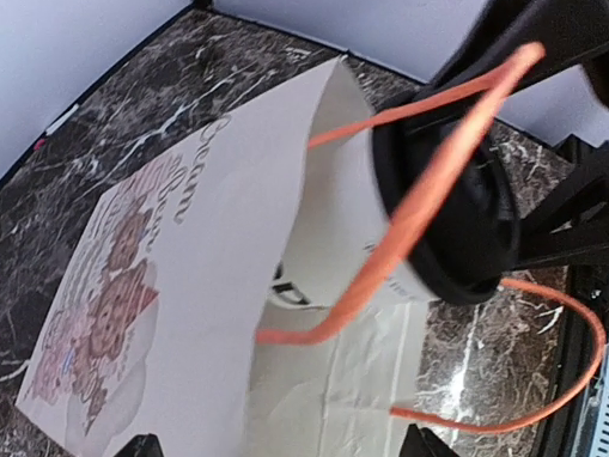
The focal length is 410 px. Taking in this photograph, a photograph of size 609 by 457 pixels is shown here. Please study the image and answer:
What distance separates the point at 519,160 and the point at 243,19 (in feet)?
1.667

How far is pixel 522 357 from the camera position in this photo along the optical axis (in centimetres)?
40.1

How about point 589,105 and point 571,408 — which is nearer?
point 571,408

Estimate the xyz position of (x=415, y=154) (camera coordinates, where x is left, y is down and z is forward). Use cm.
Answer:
(-3.7, -2.4, 13.0)

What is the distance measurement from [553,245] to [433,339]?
0.934 ft

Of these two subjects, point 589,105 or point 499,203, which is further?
point 589,105

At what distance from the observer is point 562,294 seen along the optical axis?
40.4cm

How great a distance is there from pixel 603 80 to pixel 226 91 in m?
0.497

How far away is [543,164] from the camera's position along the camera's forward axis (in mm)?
553

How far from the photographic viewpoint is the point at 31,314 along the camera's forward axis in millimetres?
360

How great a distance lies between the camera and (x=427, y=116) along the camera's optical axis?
126 mm

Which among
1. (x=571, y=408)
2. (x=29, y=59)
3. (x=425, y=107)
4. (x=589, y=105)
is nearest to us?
(x=425, y=107)

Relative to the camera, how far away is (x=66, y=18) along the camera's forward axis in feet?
1.455

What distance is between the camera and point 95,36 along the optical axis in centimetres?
51.1

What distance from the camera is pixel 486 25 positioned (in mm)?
125

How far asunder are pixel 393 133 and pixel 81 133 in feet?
1.605

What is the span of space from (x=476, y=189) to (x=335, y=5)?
1.983ft

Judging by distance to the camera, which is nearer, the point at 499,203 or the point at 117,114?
the point at 499,203

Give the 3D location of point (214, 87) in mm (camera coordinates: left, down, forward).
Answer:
(124, -199, 547)

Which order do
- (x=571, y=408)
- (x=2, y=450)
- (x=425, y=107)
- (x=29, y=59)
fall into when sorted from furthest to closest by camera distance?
1. (x=29, y=59)
2. (x=571, y=408)
3. (x=2, y=450)
4. (x=425, y=107)

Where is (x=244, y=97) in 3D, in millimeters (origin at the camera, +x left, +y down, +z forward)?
(81, -181, 542)

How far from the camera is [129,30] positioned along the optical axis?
57.4 centimetres

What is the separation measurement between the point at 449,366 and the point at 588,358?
0.201 metres
